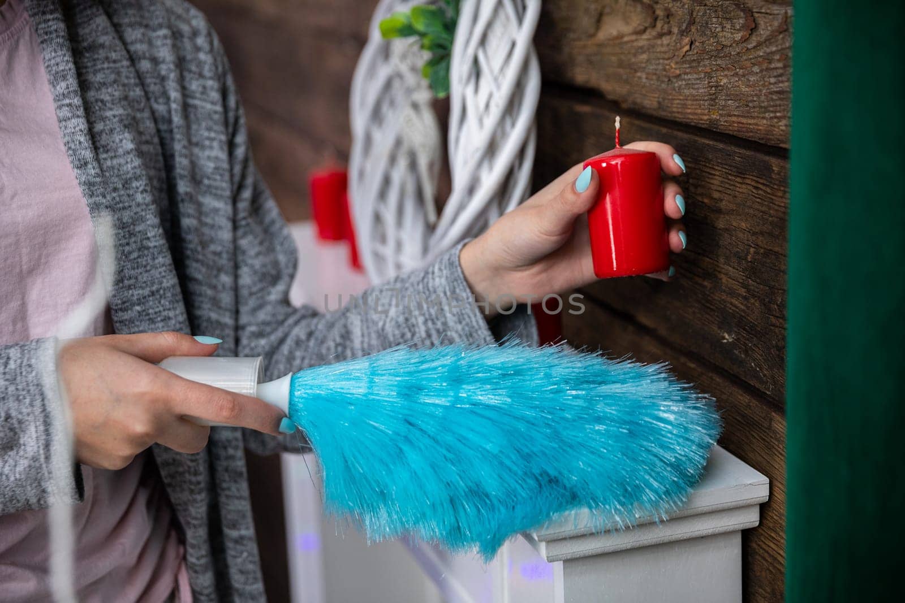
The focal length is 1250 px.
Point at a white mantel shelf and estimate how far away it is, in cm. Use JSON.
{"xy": [693, 520], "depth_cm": 90.1}
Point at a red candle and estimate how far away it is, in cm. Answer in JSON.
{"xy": [628, 213], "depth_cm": 91.7}
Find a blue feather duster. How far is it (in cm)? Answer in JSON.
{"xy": [500, 438], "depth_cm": 85.7}
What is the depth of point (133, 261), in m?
1.021
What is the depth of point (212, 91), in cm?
111.6
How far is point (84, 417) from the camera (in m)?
0.831
